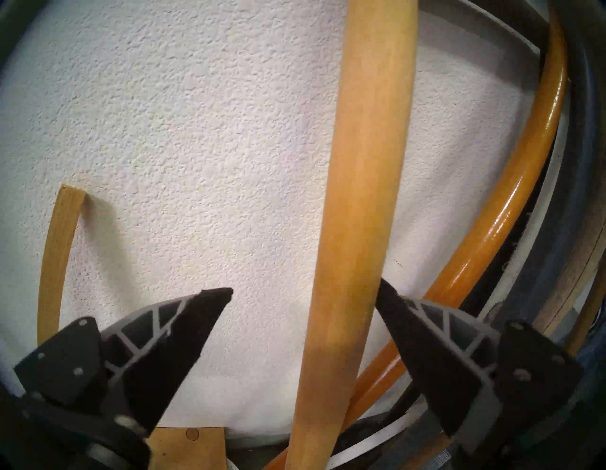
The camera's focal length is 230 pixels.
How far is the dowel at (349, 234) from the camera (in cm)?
9.7
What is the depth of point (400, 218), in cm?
22.6
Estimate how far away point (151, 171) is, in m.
0.156
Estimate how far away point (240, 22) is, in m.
0.122
